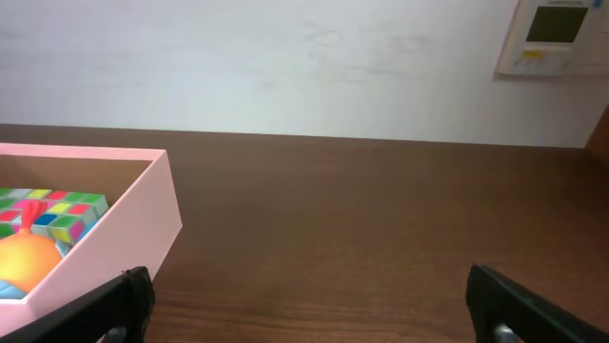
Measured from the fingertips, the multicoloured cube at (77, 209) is 303 mm away.
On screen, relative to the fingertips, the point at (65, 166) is higher.
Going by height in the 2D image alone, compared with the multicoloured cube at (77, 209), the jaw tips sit lower.
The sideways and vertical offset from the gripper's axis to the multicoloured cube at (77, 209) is 223 mm left and 89 mm down.
